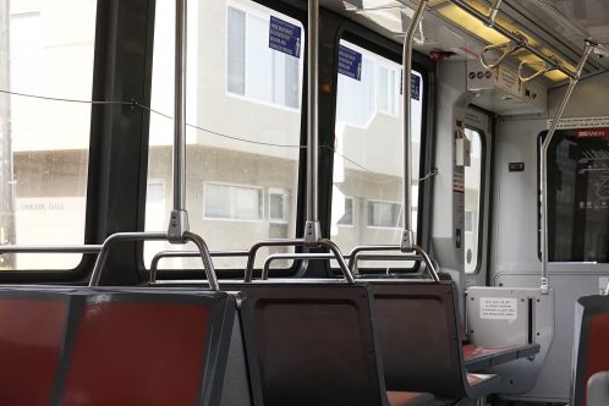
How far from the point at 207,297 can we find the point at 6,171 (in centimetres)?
136

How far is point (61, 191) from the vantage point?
15.1 ft

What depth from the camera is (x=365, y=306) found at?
14.5 ft

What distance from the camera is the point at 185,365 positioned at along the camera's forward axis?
3337mm

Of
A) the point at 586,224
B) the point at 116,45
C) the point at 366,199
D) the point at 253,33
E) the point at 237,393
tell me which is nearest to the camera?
the point at 237,393

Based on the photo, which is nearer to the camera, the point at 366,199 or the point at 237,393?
the point at 237,393

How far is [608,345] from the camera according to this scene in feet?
8.51

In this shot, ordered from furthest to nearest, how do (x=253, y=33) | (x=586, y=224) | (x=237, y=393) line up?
(x=586, y=224), (x=253, y=33), (x=237, y=393)

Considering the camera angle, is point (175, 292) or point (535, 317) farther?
point (535, 317)

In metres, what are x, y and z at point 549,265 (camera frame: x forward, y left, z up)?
(8.78, -1.98, -0.51)

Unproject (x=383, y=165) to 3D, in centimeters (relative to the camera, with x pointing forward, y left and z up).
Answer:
(763, -55, 26)

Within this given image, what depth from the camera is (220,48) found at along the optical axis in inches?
221

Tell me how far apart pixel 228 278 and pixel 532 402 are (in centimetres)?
355

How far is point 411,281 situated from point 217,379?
89.4 inches

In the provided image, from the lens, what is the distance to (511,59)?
7.84 m

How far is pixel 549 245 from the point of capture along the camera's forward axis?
29.6 ft

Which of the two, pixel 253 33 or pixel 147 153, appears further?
pixel 253 33

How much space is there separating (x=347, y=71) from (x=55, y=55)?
2839mm

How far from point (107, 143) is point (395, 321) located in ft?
5.56

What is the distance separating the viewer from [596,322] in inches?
103

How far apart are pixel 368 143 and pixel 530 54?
139cm

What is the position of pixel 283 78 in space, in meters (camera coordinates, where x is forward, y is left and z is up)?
(6.13, 0.12, 0.69)

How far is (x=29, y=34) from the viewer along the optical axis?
172 inches
